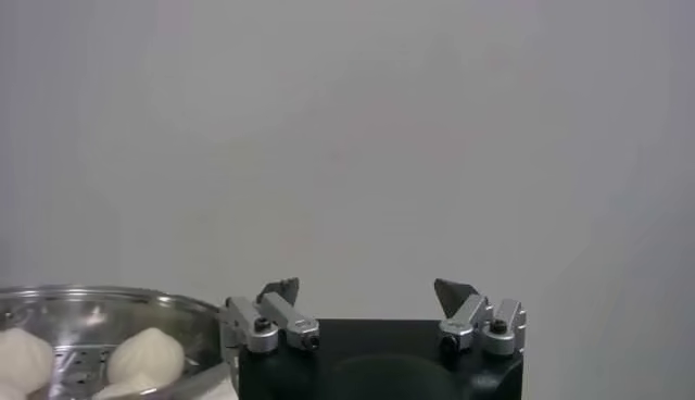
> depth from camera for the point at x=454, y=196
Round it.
Approx. 20 inches
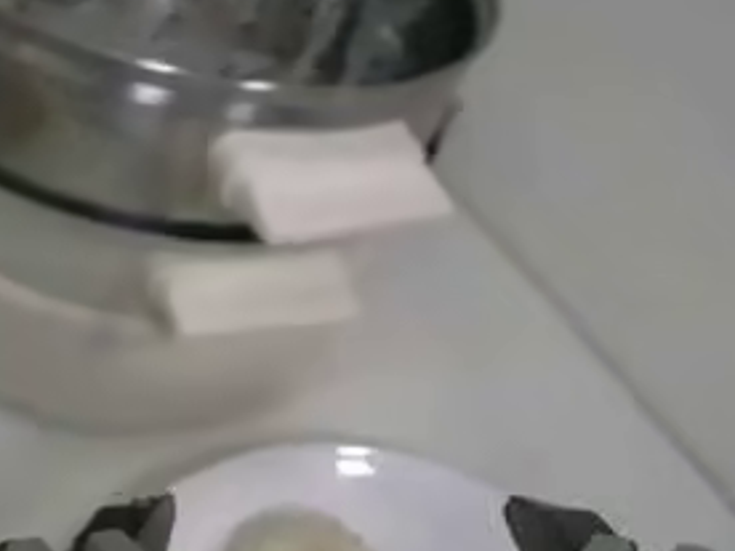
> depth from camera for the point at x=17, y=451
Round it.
Approx. 15 inches
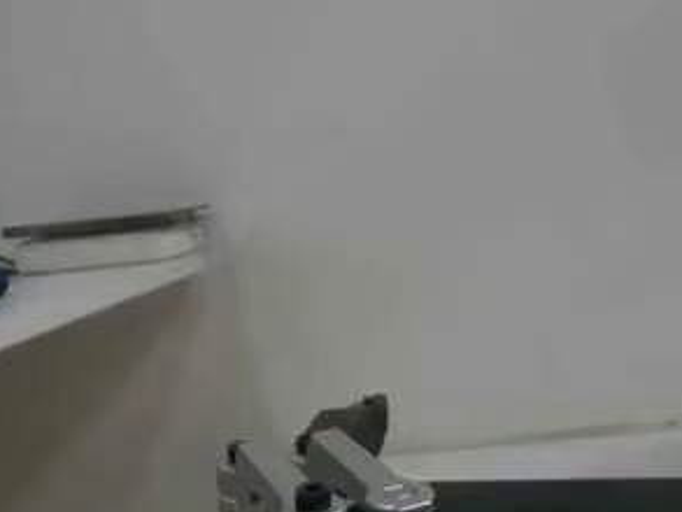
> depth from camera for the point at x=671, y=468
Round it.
Approx. 23 inches
